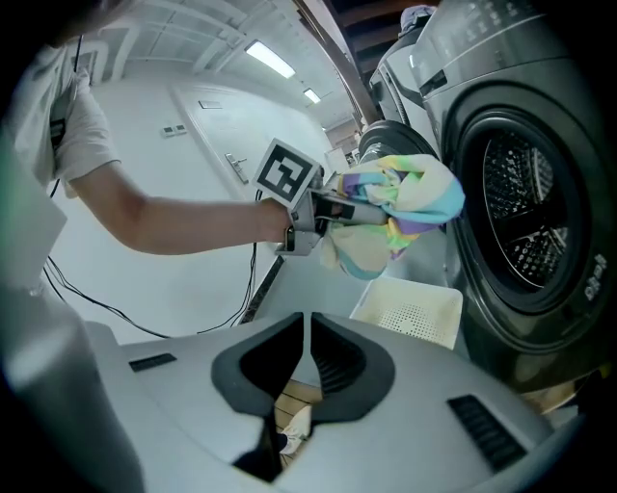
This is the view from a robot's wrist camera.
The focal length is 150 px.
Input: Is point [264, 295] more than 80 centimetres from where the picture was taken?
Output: Yes
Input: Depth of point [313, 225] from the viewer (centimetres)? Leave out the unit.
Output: 18.1
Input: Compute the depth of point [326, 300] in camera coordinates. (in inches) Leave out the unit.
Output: 33.7
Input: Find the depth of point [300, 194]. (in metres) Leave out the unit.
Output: 0.158
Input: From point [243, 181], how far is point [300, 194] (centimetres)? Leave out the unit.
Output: 134.1
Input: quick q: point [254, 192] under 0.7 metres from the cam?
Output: No
